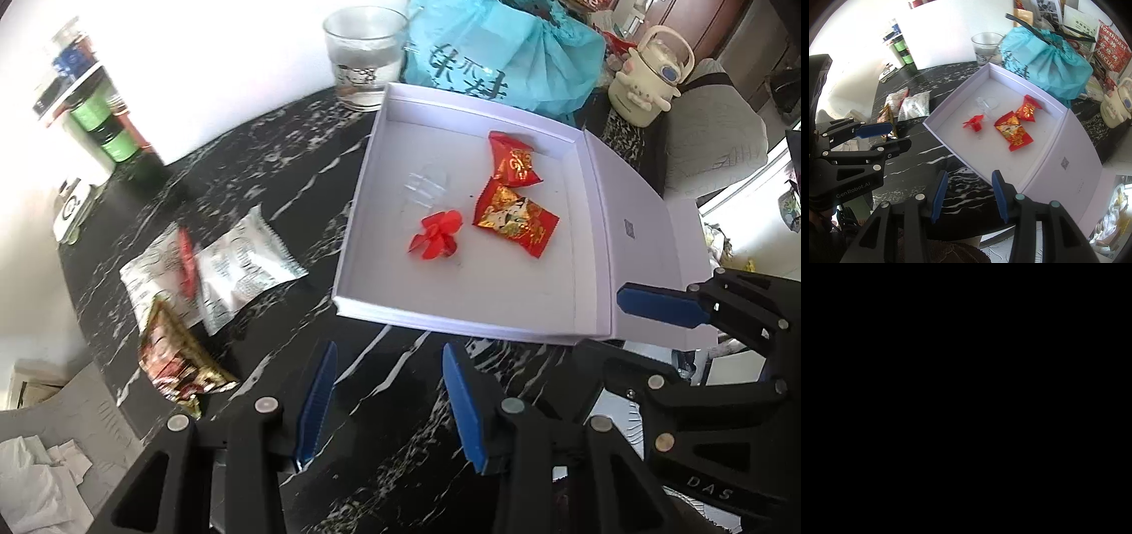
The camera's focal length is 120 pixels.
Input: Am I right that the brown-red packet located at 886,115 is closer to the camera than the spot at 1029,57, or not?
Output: No
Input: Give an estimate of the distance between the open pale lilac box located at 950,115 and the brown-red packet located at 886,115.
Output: Roughly 17.3 centimetres
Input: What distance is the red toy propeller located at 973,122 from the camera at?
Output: Roughly 25.5 centimetres
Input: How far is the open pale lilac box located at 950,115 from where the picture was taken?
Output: Roughly 29.0 centimetres
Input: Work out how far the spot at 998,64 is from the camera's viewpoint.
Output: Roughly 30.0 centimetres
